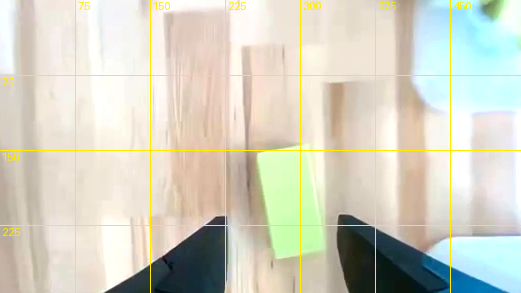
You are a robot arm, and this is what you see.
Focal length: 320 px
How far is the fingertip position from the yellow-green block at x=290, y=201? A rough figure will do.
7 cm
